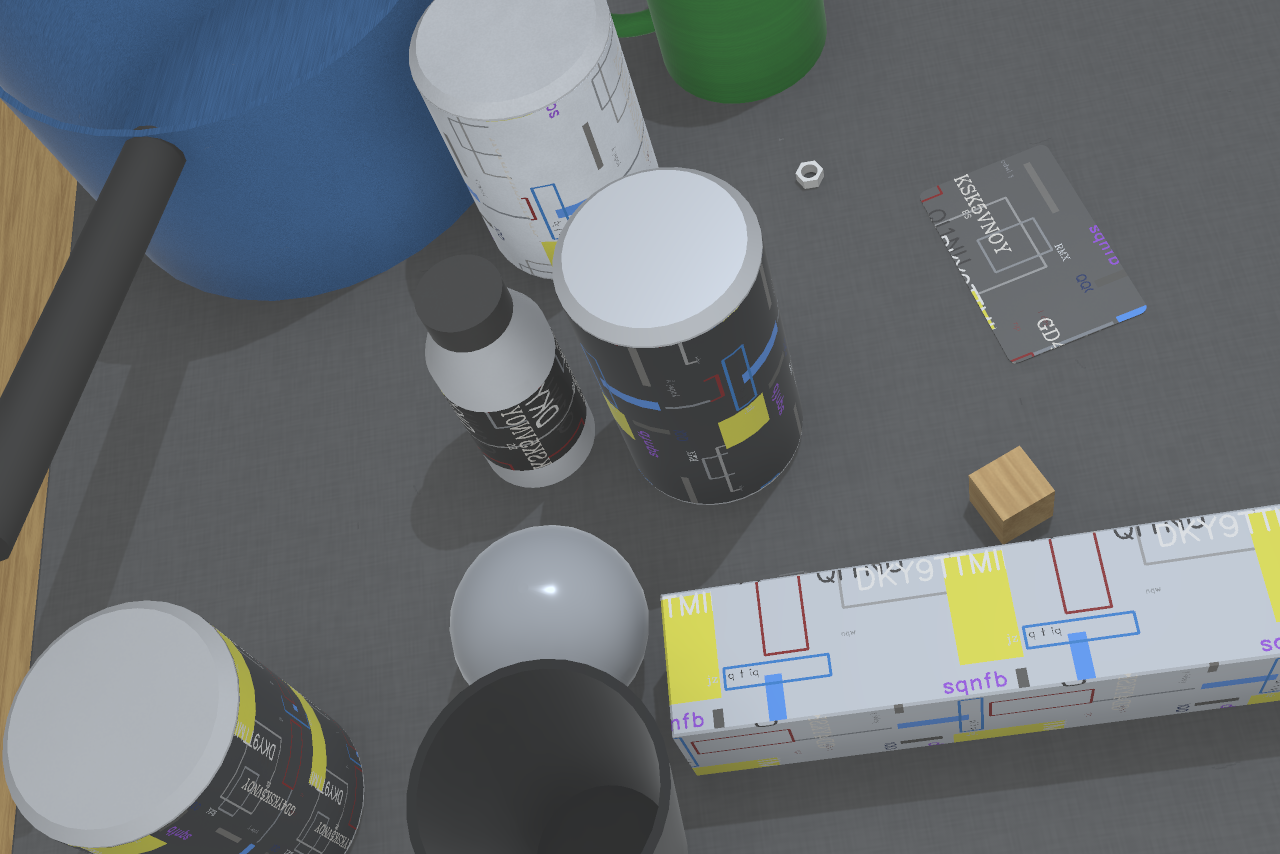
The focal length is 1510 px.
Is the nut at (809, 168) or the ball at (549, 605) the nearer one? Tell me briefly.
The ball, it seems.
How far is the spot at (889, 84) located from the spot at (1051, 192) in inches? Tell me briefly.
About 3.4 inches.
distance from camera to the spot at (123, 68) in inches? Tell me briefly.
Looks like 27.4 inches.
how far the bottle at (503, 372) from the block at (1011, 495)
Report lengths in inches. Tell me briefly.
6.9 inches or so.
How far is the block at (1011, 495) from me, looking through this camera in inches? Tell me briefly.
Roughly 20.1 inches.
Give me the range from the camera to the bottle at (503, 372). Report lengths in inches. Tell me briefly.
Approximately 19.9 inches.
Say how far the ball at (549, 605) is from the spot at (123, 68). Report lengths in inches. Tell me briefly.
14.8 inches or so.
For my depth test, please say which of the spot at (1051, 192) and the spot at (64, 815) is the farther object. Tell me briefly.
The more distant is the spot at (1051, 192).
